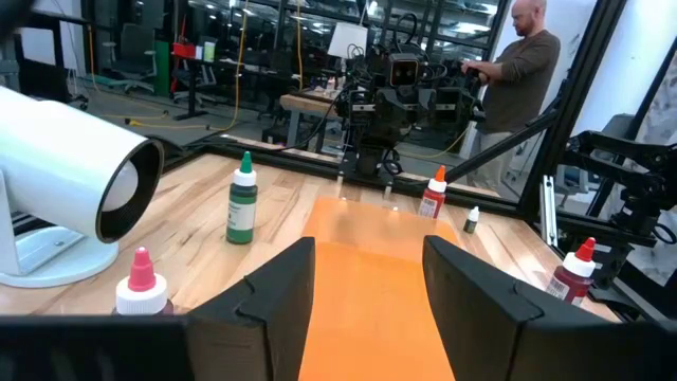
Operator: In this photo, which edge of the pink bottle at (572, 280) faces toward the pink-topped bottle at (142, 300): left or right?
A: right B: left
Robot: B
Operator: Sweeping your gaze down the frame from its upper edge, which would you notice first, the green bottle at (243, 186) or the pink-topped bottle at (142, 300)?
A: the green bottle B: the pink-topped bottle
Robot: A
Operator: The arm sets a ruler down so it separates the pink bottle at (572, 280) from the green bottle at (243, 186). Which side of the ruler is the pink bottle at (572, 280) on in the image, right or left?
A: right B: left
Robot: A
